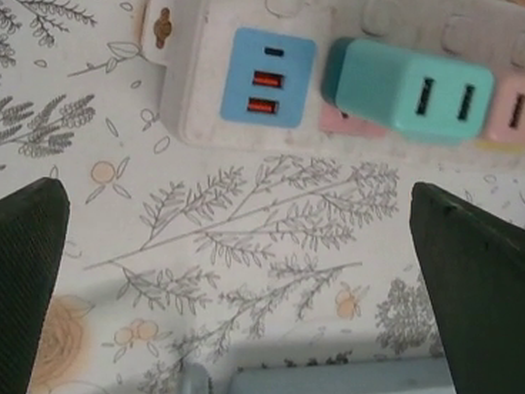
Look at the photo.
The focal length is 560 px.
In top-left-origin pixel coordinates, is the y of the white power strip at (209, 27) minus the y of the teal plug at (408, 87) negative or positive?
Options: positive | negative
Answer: negative
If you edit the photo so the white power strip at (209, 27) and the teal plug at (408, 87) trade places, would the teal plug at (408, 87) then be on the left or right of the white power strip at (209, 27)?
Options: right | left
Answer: left
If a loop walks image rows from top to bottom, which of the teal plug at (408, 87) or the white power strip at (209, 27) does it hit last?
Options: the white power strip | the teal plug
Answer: the teal plug
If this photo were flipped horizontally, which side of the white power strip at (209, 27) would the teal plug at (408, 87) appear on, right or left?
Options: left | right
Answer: left
